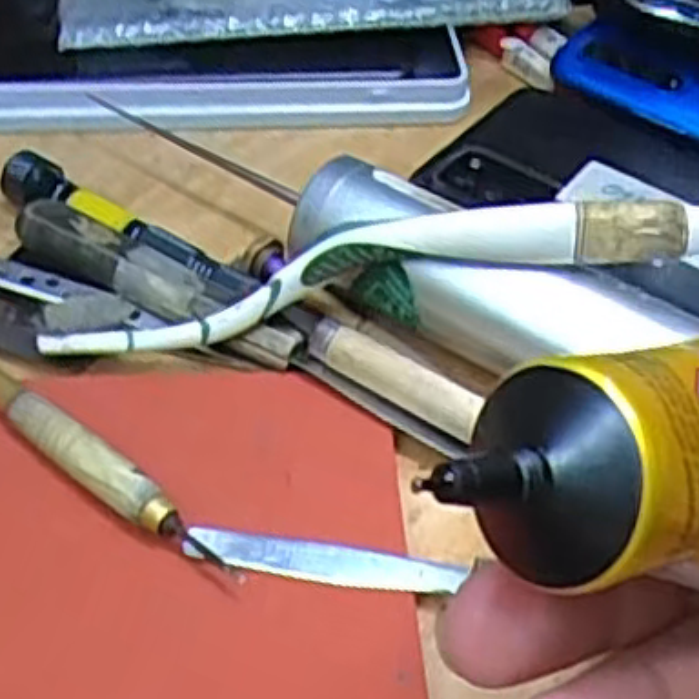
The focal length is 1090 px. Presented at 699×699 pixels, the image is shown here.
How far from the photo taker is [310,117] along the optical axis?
34.3 cm

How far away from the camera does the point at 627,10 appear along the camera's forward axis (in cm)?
34.8

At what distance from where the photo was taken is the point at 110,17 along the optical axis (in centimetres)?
34.9

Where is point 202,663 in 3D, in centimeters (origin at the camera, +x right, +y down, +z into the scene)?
(-2.9, 6.1, 21.3)

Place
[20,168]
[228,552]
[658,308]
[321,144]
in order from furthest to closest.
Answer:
[321,144] → [20,168] → [658,308] → [228,552]

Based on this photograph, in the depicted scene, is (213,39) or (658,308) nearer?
(658,308)

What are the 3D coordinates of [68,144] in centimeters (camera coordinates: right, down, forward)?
(-8.6, -6.3, 33.9)

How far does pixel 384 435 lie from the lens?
0.843 feet

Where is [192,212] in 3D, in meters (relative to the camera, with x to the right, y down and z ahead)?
(-0.046, -0.040, 0.322)

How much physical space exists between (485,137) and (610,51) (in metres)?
0.06

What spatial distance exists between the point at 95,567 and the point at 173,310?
7.2cm

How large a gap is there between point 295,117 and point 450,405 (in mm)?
133

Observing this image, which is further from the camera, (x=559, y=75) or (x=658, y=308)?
(x=559, y=75)

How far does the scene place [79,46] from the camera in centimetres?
34.2

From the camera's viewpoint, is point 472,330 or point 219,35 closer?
point 472,330

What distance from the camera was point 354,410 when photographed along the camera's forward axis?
0.853 feet

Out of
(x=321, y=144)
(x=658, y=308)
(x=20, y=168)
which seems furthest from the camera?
(x=321, y=144)

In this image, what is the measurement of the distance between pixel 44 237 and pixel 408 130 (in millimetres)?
124

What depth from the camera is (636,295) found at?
0.26m

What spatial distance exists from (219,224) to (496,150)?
8.5 centimetres

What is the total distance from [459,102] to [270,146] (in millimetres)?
63

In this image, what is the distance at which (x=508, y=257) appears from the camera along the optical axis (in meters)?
0.26

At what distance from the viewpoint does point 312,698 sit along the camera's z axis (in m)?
0.21
